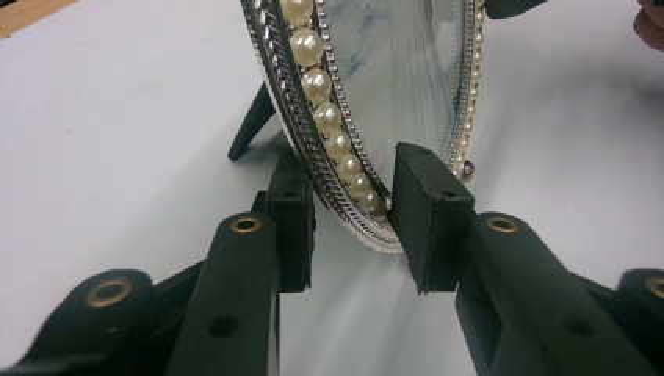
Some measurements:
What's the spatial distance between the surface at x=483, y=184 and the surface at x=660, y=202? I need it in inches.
Approx. 3.6 in.
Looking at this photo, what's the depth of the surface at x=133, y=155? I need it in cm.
Approx. 19.6 cm.
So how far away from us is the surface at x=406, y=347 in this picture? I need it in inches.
Approx. 5.5 in.
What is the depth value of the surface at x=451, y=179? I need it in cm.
Approx. 8.6 cm.
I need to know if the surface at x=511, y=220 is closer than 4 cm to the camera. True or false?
False.
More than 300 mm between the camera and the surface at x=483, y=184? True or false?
False.
